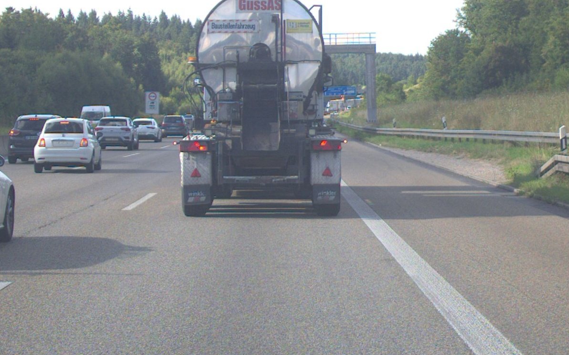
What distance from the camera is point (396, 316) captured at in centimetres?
1261

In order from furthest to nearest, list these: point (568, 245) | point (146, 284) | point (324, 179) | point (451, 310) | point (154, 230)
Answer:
1. point (324, 179)
2. point (154, 230)
3. point (568, 245)
4. point (146, 284)
5. point (451, 310)

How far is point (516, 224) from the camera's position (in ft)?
75.0

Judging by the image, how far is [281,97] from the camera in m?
25.0

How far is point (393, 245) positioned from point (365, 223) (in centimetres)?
404

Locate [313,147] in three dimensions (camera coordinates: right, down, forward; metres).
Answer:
(0.43, -0.44, 24.30)

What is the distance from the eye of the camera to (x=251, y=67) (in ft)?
81.8

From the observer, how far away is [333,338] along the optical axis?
1126 centimetres

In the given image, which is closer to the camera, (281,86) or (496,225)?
(496,225)

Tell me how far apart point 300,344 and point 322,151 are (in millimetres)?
17409

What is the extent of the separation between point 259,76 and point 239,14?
3.27 ft

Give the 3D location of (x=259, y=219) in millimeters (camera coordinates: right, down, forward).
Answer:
(-363, 617, 24017)

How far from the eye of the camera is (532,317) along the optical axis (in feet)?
41.1

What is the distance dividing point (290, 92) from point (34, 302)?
1171 centimetres

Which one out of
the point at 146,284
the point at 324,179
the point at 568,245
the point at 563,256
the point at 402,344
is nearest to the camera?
the point at 402,344

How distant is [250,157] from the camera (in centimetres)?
2442

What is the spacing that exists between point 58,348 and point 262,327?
166cm

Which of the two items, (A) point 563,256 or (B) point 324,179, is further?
(B) point 324,179

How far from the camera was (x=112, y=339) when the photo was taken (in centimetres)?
1120

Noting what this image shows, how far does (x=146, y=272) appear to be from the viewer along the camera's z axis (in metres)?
16.0

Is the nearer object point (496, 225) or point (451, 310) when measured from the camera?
point (451, 310)

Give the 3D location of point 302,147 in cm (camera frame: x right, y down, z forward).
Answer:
(27, -45, 2437)

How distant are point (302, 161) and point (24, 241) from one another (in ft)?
18.9
